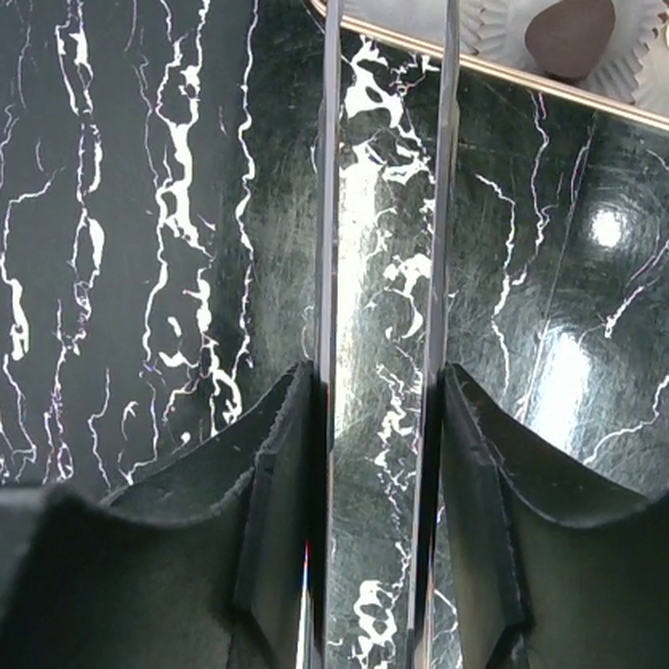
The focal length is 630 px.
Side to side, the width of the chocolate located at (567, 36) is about 0.032 m.
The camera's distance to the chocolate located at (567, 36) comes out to 0.237 m.
